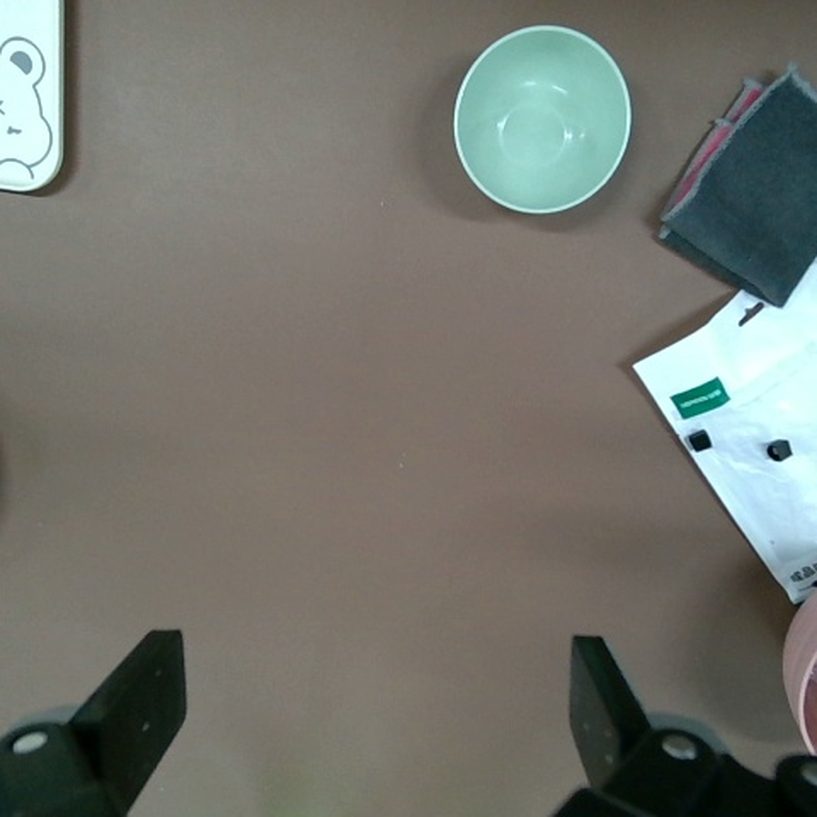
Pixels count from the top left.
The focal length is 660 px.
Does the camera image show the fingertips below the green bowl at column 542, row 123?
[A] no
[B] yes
B
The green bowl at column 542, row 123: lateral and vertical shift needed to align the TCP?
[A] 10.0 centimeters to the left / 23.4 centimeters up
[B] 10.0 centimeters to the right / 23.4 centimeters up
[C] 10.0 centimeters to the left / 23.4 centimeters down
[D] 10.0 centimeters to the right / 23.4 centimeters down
B
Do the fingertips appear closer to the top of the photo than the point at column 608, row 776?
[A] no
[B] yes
B
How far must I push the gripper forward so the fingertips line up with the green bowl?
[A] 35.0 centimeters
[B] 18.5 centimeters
A
